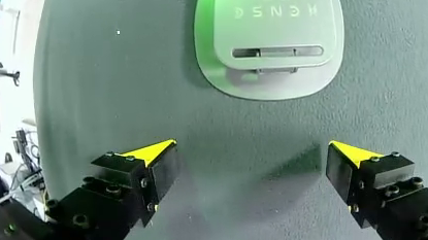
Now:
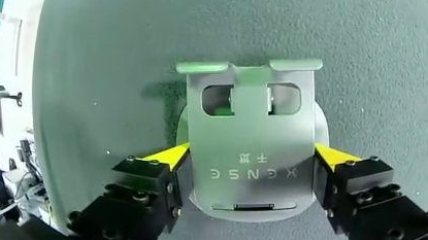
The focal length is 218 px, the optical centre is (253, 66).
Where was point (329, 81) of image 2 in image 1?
out of view
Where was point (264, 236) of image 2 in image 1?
[287, 123]
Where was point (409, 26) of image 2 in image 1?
out of view
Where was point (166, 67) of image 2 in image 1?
out of view
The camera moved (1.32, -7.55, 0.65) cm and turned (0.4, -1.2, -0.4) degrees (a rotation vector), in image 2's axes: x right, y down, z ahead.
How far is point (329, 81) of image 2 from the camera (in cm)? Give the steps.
In image 1: out of view, so can't triangulate
Estimated depth ~ 11.4 cm
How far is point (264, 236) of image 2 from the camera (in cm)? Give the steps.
In image 1: (287, 123)
Lens distortion: too large to triangulate
Estimated depth ~ 10.6 cm
